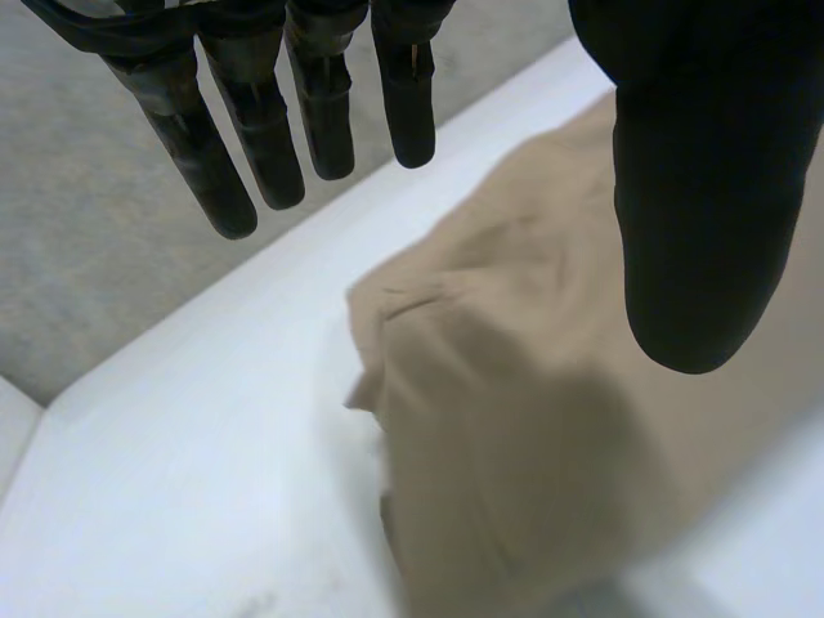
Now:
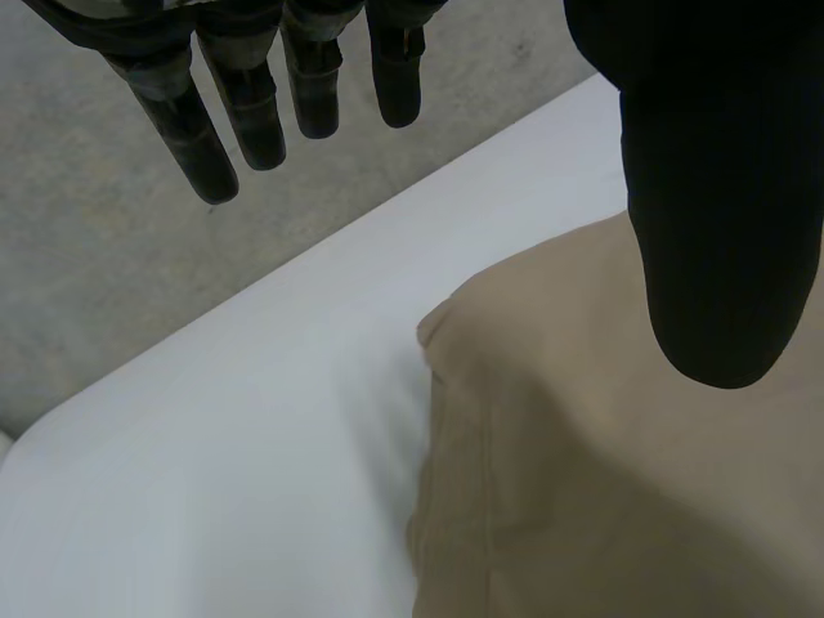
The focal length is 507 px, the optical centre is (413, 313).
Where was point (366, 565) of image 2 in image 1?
[361, 374]
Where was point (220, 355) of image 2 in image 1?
[227, 308]
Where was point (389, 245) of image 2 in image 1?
[359, 212]
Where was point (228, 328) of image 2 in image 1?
[230, 292]
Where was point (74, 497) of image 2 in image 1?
[118, 416]
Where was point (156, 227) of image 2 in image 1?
[164, 214]
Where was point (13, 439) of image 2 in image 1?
[43, 407]
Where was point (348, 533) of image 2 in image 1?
[347, 363]
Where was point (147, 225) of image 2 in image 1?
[156, 213]
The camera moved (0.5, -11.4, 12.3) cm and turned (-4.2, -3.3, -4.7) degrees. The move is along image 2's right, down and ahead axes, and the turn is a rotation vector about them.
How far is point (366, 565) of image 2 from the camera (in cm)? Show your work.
Match in image 1: (361, 374)
Lens distortion: small
Corrected for the turn = (361, 374) rotated by (4.2, 3.3, 4.7) degrees = (387, 333)
Disparity in y = 333 - 565 = -232 px
Pixels from centre = 333 - 313 = 20 px
Depth = (focal length * move down - pixels from centre * move ahead) / disparity = (507 * (-11.4) - 20 * 12.3) / (-232) = (-5779.8 - 246) / (-232) = -6025.8 / (-232) = 26.0 cm
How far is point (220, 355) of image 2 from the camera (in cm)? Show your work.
Match in image 1: (227, 308)
Lens distortion: small
Corrected for the turn = (227, 308) rotated by (4.2, 3.3, 4.7) degrees = (261, 257)
Disparity in y = 257 - 355 = -98 px
Pixels from centre = 257 - 313 = -56 px
Depth = (focal length * move down - pixels from centre * move ahead) / disparity = (507 * (-11.4) - (-56) * 12.3) / (-98) = (-5779.8 - (-688.8)) / (-98) = -5091 / (-98) = 51.9 cm
